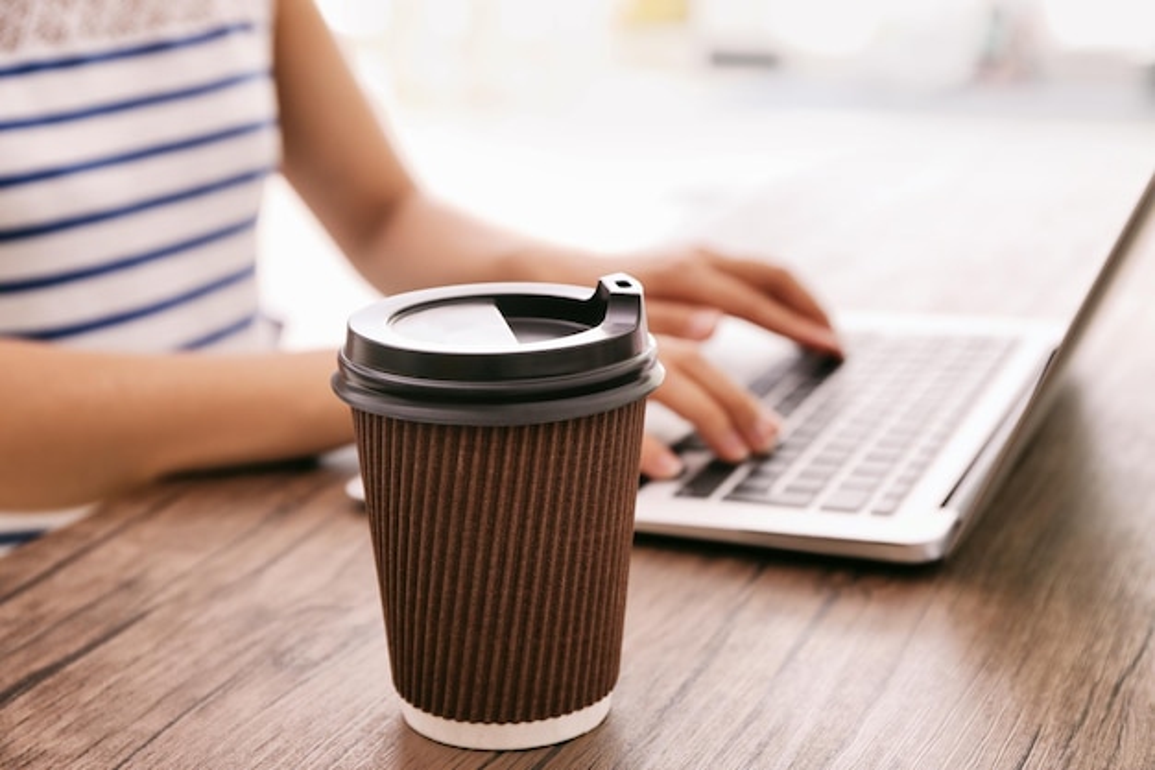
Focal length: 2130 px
(1) Which sits further from the lens, the laptop keyboard or the black plastic lid?
Solution: The laptop keyboard
(2) How far away does the paper coffee cup sit from the point where this was shot? A rough figure will do.
Solution: 66 centimetres
(3) Find the real distance, not the image one, between the laptop at (877, 429) and the black plastic lid at (499, 351). A rough figure will do.
Solution: 31 centimetres
